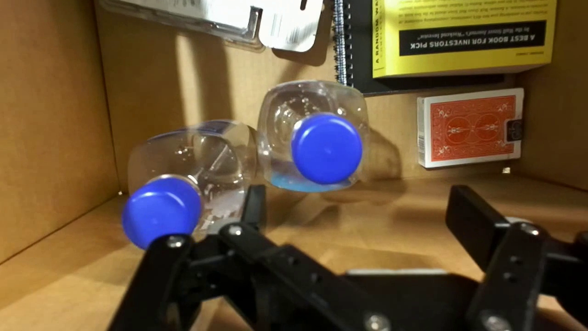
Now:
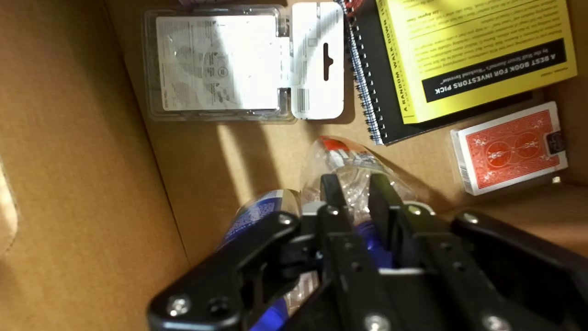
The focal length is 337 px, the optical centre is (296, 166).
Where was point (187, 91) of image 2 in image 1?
out of view
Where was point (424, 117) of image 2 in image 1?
[394, 71]
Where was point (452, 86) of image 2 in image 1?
[428, 44]
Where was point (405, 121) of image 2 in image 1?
[374, 74]
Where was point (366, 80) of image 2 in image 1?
[344, 22]
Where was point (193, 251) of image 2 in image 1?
[125, 166]
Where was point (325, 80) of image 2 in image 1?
[301, 9]
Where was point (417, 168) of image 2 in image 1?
[376, 129]
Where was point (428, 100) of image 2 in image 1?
[401, 53]
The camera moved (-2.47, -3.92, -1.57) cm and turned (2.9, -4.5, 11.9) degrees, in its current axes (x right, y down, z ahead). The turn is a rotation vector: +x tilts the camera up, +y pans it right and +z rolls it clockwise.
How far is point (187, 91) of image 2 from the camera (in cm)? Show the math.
Same point in image 1: out of view, so can't triangulate
Depth ≈ 29.9 cm
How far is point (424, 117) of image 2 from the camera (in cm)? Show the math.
Same point in image 1: (394, 71)
Lens distortion: small
Without the rotation = (394, 71) rotated by (-2.9, 4.5, -11.9) degrees = (401, 66)
Parallax in y = 66 − 117 = -51 px
Pixels from centre = 66 − 166 = -100 px
Depth = (focal length × move down − pixels from centre × move ahead) ÷ parallax = (337 × (-3.92) − (-100) × (-1.57)) ÷ (-51) = (-1321.04 − 157) ÷ (-51) = -1478.04 ÷ (-51) = 29.0 cm
